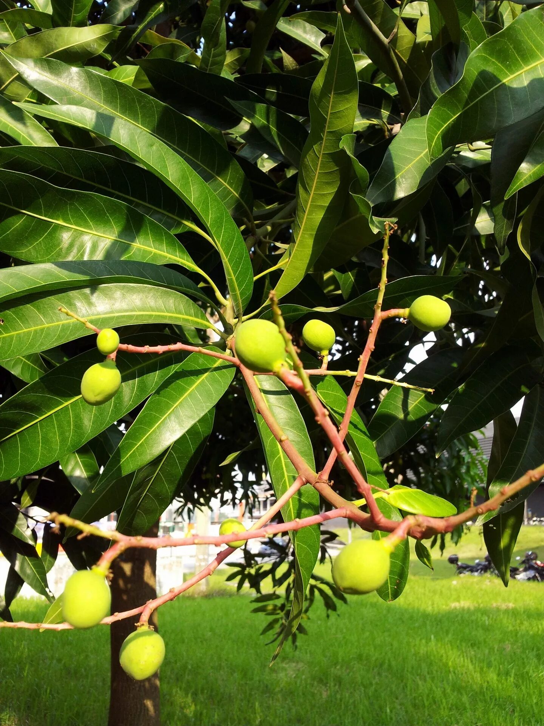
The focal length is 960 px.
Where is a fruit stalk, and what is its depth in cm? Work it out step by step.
Pixel: (365, 353)
Edge pixels: (326, 477), (394, 227)
Size in the image = sqrt((394 - 326)^2 + (477 - 227)^2) = 259 px
Actual size: about 15.5 cm
Depth = focal length * actual size / size in the image = 960 * 15.5 / 259 = 57.5 cm
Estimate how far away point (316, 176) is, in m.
0.750
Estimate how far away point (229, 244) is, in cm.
79.3
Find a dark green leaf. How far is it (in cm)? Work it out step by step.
Pixel: (323, 161)
Edge pixels: (284, 294), (339, 17)
Size in the image = sqrt((339 - 284)^2 + (294 - 17)^2) = 282 px
Actual size: about 21.9 cm
Depth = focal length * actual size / size in the image = 960 * 21.9 / 282 = 74.6 cm
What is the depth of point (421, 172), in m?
0.734
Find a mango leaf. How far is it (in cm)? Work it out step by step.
Pixel: (283, 484)
Edge pixels: (274, 377), (278, 654)
Size in the image = sqrt((278 - 274)^2 + (654 - 377)^2) = 277 px
Actual size: about 21.4 cm
Depth = focal length * actual size / size in the image = 960 * 21.4 / 277 = 74.2 cm
